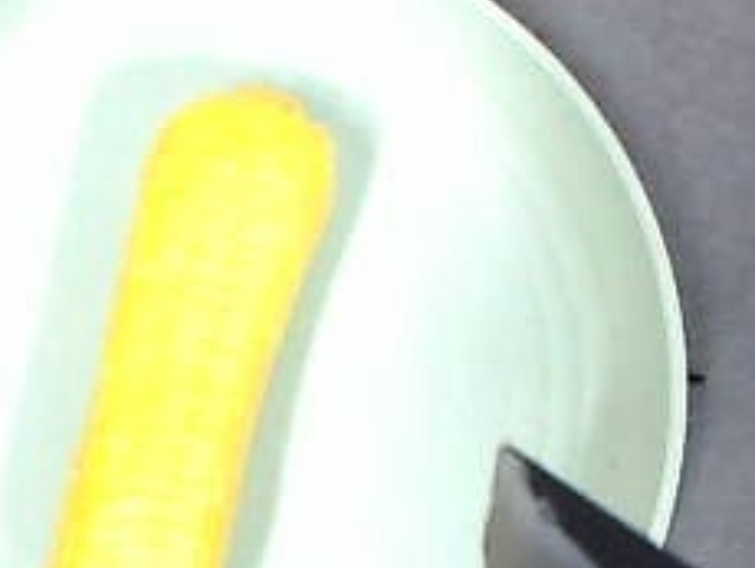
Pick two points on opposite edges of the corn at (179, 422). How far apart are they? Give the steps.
Real span ≈ 3.1 cm
Opposite edges: (94, 398), (248, 443)
Span in pixels = √((248 − 94)² + (443 − 398)²) = 160 px
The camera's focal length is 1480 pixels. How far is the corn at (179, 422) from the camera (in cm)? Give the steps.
Distance from the camera = focal length × real span ÷ span in pixels = 1480 × 3.1 ÷ 160 = 28.7 cm
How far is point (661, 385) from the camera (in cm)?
29.8
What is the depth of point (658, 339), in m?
0.300
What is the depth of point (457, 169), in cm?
32.8
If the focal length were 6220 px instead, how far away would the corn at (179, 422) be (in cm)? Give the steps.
Distance from the camera = focal length × real span ÷ span in pixels = 6220 × 3.1 ÷ 160 = 120.5 cm
